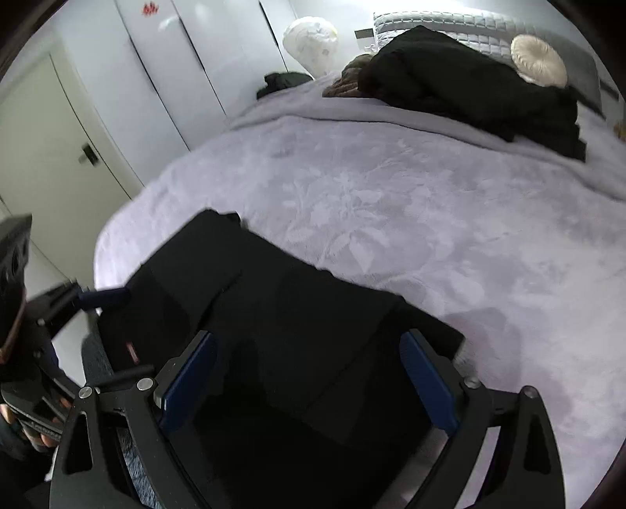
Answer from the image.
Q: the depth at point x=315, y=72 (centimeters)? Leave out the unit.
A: 146.8
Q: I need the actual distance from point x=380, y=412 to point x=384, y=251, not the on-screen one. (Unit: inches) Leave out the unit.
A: 5.5
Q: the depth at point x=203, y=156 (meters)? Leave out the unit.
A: 0.486
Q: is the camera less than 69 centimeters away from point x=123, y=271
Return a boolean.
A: True
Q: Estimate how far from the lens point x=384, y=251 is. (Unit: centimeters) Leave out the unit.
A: 20.9
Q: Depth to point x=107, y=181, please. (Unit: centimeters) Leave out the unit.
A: 118.5
